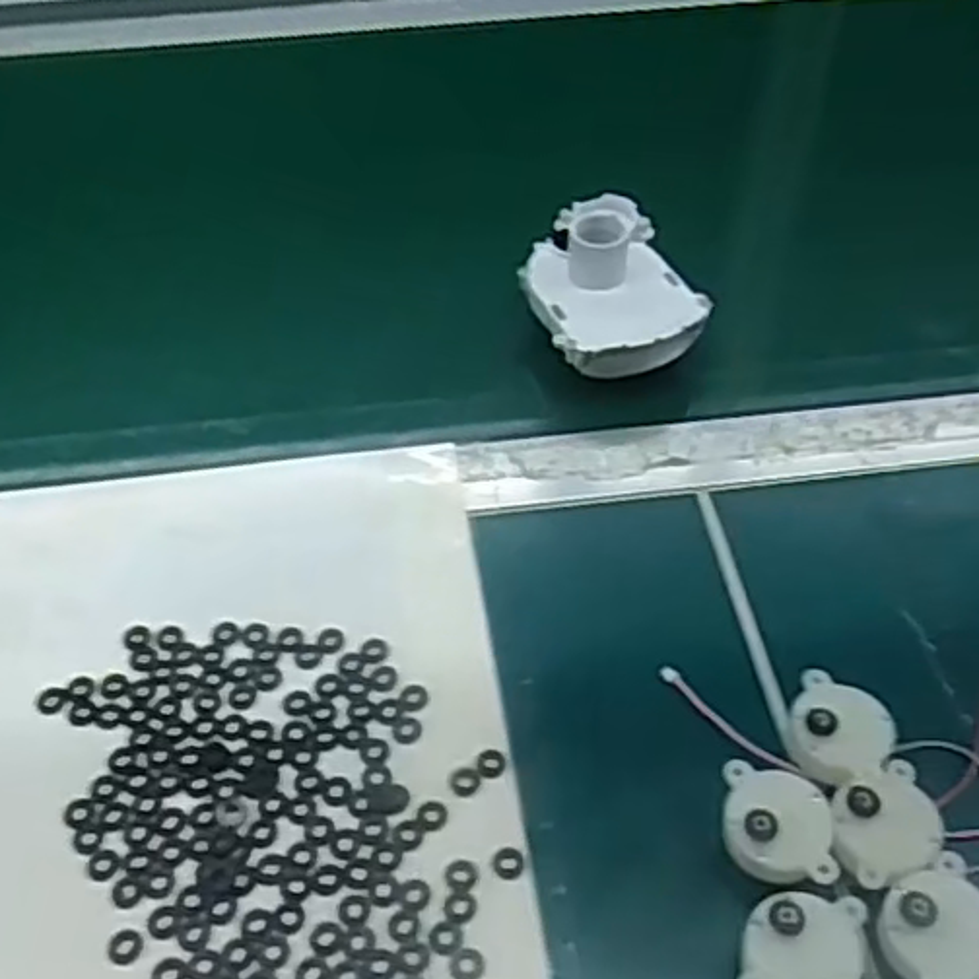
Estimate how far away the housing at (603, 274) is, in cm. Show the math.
Edge pixels: (561, 208), (675, 360)
Physical span ≈ 8.9 cm
Apparent span = √((675 − 561)² + (360 − 208)²) = 190 px
Focal length ≈ 1100 px
Distance from the camera = focal length × physical span / apparent span = 1100 × 8.9 / 190 = 51.5 cm
